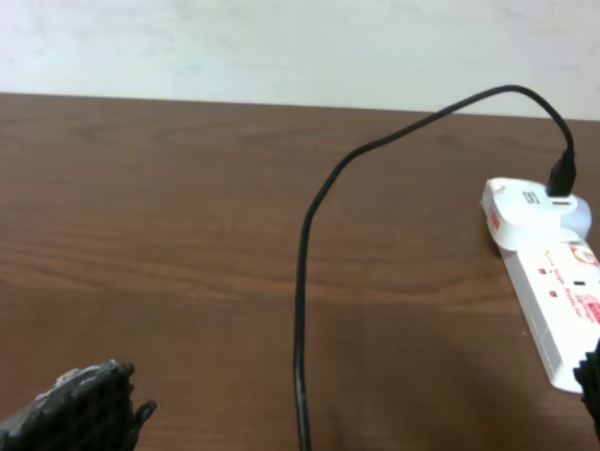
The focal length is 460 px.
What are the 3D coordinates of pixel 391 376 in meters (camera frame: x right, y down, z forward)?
(0.055, 0.090, 0.269)

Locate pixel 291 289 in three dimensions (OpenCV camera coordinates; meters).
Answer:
(-0.005, 0.046, 0.333)

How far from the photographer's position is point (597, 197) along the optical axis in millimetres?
416

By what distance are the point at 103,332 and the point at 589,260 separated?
33.0cm

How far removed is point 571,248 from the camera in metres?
0.307

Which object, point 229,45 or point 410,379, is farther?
point 229,45

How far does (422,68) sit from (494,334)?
374mm

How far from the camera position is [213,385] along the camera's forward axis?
0.272 meters

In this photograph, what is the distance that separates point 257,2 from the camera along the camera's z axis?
53.8cm

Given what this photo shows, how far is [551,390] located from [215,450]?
19.1 centimetres

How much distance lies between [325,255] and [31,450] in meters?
0.297

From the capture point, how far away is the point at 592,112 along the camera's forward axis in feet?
1.810

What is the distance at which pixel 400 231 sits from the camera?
0.382 m

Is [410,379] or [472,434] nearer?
[472,434]

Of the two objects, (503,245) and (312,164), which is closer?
(503,245)

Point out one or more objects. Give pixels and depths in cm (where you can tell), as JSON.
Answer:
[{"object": "charger cable", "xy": [305, 255]}, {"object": "white adapter", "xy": [532, 204], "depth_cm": 31.9}, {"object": "socket", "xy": [566, 290], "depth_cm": 27.7}]

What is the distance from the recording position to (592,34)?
1.644 feet

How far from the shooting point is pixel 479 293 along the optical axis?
32.0 centimetres
